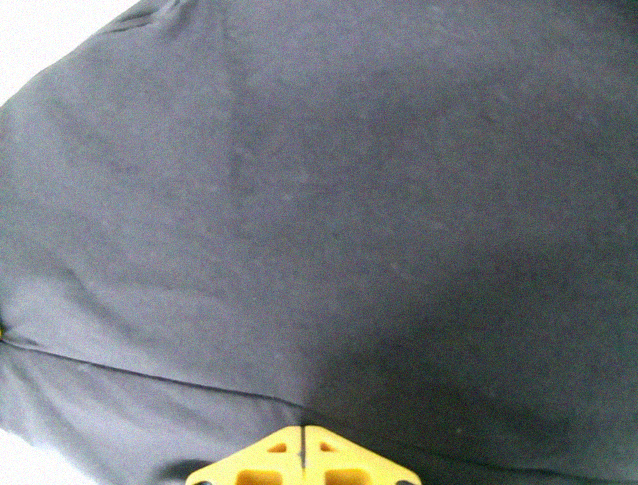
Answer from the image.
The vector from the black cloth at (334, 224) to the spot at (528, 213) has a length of 46 mm.
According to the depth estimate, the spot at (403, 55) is 63 mm from the camera.
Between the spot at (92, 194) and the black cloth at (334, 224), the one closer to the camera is the black cloth at (334, 224).
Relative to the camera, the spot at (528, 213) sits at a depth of 61 mm.
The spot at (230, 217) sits 91 mm from the camera.
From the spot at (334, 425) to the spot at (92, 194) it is 124 mm.
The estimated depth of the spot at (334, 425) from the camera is 90 mm.
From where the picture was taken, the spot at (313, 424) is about 92 mm away.
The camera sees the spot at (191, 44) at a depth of 87 mm.
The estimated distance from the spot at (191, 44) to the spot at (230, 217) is 62 mm.
